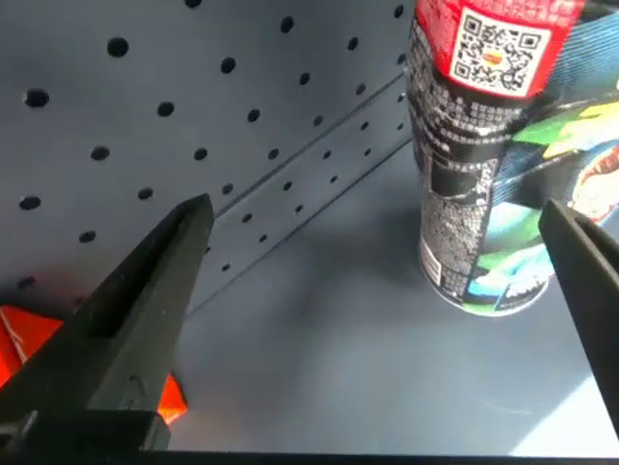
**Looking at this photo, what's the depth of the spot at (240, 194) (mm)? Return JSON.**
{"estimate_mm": 192}

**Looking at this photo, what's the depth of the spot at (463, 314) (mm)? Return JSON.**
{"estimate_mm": 206}

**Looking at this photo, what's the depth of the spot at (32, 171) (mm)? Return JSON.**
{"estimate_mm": 127}

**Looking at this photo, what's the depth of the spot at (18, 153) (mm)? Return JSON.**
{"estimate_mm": 121}

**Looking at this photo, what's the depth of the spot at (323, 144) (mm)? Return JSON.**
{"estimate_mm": 203}

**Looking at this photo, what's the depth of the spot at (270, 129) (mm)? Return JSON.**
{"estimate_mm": 175}

